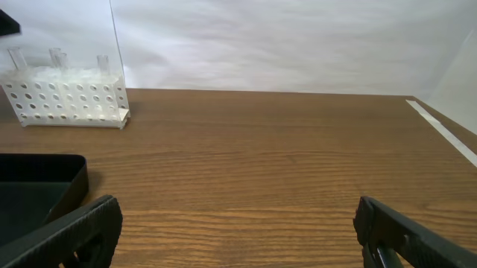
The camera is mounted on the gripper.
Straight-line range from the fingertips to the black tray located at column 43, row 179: 345 millimetres.
